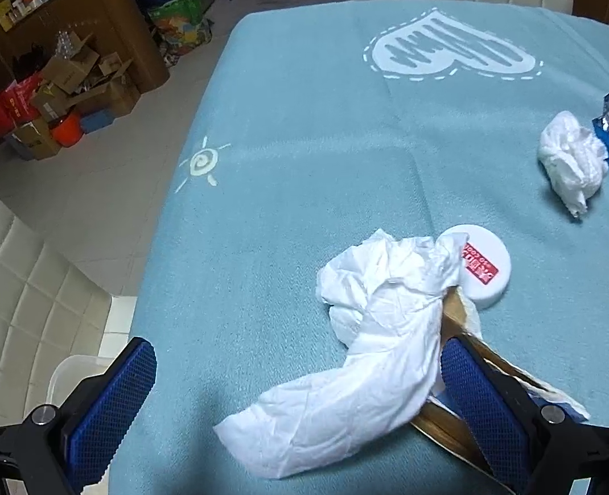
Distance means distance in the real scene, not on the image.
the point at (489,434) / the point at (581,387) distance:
8.7 cm
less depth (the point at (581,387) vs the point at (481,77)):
the point at (581,387)
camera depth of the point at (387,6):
32.2 cm
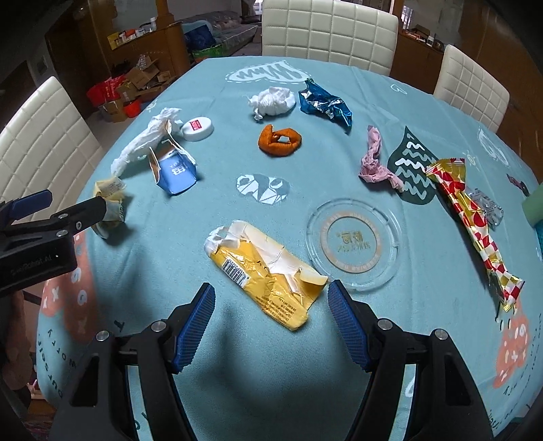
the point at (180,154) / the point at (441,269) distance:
28.7 cm
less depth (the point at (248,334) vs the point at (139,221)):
the point at (248,334)
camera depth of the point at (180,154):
19.1 cm
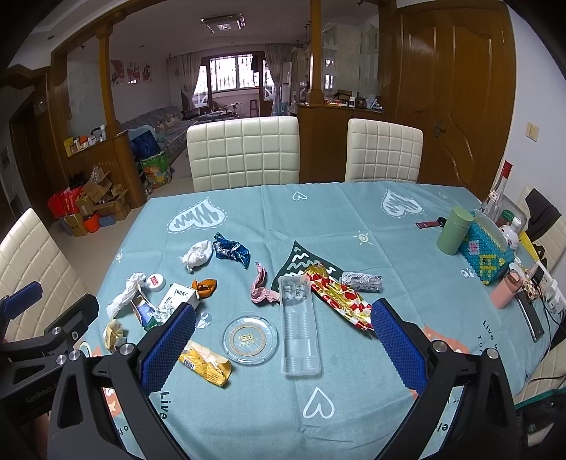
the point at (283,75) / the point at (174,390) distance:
606.4 cm
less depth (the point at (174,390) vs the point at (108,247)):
the point at (174,390)
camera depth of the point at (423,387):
5.3 cm
